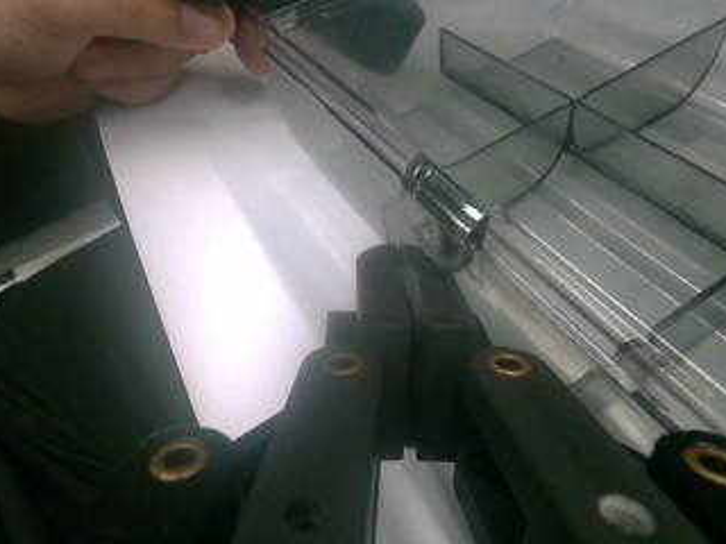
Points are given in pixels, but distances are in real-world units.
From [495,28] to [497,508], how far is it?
0.204m

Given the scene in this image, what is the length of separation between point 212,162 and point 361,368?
0.465 feet

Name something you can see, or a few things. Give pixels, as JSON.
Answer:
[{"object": "small clear plastic latch", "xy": [439, 209]}]

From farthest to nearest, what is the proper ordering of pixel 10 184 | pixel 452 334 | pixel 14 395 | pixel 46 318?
pixel 10 184, pixel 46 318, pixel 14 395, pixel 452 334

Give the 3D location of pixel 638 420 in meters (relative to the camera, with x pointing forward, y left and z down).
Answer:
(0.088, -0.049, 0.027)

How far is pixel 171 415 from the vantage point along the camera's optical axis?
22.6 cm

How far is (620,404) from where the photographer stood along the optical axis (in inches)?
3.55

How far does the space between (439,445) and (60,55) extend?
0.648 feet

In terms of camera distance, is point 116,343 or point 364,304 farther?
point 116,343

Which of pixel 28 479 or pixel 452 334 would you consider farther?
pixel 28 479

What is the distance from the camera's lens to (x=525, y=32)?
205mm

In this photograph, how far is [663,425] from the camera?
87 millimetres

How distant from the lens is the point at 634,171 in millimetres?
146

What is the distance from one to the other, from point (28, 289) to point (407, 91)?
0.245m

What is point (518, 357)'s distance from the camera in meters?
0.072

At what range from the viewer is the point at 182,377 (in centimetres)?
13.1

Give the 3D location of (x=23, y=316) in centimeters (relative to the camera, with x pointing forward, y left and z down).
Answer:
(26.9, 18.8, 2.4)

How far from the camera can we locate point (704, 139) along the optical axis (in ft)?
0.491
